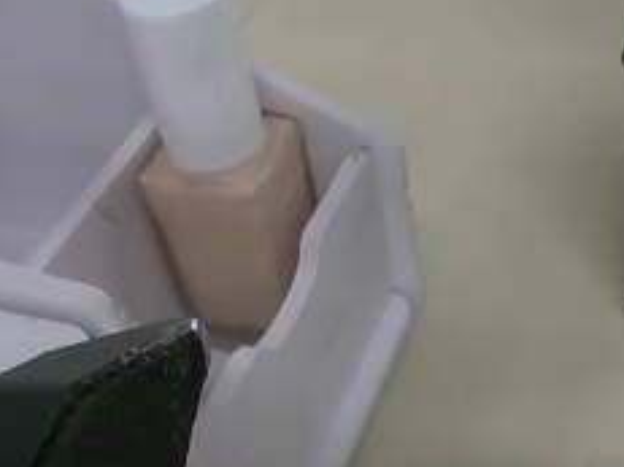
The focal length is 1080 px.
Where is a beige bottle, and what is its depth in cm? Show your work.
Position in the image: (228, 187)
Edge pixels: (140, 177), (286, 119)
Size in the image = sqrt((286 - 140)**2 + (177 - 119)**2) = 157 px
Physical size ~ 4.0 cm
Depth = focal length * physical size / size in the image = 1080 * 4.0 / 157 = 27.5 cm
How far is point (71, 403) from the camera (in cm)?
7.4
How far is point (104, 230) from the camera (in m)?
0.257
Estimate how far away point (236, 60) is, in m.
0.252
